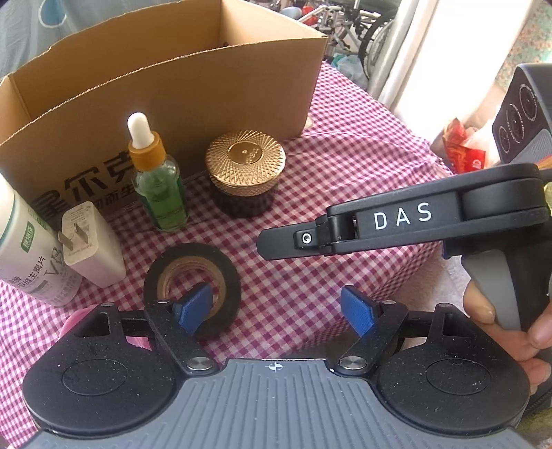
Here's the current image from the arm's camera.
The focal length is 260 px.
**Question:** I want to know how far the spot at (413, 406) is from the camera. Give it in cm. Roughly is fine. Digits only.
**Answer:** 4

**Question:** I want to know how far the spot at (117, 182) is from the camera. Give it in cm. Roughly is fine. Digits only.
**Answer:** 16

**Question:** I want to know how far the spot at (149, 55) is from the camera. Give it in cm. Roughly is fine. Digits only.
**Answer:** 25

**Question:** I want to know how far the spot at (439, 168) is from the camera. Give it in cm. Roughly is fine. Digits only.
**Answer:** 26

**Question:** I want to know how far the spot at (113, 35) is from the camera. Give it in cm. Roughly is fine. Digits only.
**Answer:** 20

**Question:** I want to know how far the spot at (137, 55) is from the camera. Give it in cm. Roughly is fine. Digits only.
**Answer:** 24

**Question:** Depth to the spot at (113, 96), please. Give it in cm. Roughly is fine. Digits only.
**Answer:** 11

